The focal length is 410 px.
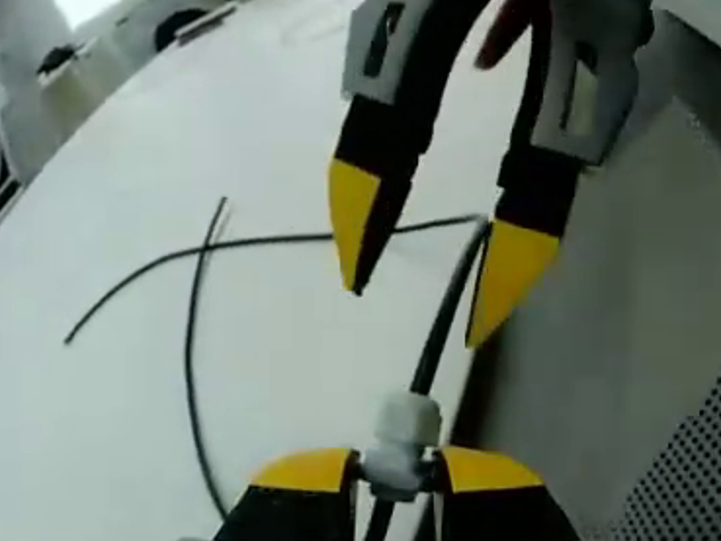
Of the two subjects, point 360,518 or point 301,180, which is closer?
point 360,518

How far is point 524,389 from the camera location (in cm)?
26.2

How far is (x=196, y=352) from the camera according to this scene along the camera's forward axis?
0.363 meters

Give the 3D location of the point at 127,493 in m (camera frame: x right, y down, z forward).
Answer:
(-0.216, 0.202, 0.294)

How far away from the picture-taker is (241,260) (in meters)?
0.416

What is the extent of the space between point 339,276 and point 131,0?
3267 millimetres

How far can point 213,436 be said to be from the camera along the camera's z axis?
1.012 feet

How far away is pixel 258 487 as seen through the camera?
8.0cm

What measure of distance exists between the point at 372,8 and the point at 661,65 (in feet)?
0.512

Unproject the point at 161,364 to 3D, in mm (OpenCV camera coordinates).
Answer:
(-198, 92, 367)

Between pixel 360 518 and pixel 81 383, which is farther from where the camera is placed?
pixel 81 383

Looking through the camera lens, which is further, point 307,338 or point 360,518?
point 307,338

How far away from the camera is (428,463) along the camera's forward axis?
0.109m

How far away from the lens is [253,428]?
0.999ft

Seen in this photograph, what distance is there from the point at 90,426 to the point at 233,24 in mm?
1126

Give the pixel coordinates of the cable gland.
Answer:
(401,432)

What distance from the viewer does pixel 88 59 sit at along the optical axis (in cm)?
227.1

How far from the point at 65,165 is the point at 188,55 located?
1.473 ft
